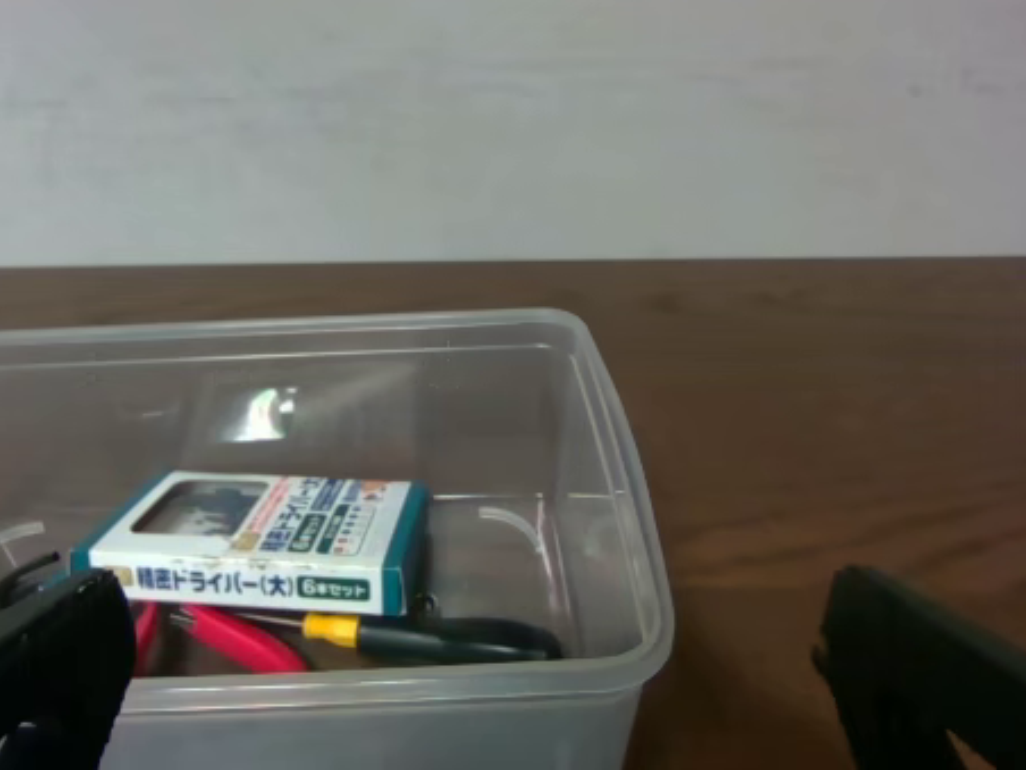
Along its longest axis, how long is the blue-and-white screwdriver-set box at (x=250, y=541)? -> Around 132 mm, longest side.
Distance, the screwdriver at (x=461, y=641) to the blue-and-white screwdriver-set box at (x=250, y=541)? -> About 92 mm.
